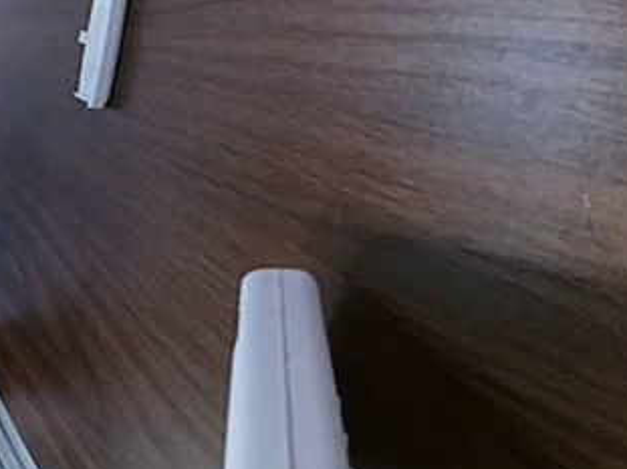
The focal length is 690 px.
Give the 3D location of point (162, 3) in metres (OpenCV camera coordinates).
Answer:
(-0.050, -0.077, 0.216)

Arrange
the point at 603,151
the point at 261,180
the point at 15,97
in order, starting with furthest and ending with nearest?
the point at 15,97 > the point at 261,180 > the point at 603,151

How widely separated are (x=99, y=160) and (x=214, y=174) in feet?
0.27

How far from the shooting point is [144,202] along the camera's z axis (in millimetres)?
223

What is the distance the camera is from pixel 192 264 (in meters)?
0.20

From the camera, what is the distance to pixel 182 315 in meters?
0.20

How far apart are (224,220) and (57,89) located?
15.1cm

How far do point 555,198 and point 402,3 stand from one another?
0.177 feet

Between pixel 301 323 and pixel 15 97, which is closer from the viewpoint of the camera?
pixel 301 323

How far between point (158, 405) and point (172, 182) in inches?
2.89

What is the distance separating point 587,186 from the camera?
10.6cm

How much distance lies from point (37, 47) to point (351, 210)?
24.1 cm

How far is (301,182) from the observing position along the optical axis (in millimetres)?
161

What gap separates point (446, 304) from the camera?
12.9 cm

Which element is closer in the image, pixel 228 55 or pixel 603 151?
pixel 603 151

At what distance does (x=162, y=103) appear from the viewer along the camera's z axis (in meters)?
0.21

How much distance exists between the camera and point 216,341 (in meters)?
0.19

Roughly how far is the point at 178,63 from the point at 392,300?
11.0 centimetres

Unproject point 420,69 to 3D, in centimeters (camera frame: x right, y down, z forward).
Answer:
(2.2, -3.3, 13.3)

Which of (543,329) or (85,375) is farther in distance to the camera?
(85,375)

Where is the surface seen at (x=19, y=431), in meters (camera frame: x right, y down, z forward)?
(-0.160, 0.110, 0.342)

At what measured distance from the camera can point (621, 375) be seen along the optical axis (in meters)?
0.10

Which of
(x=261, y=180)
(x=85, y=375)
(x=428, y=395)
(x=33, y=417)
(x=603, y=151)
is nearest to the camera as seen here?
(x=603, y=151)
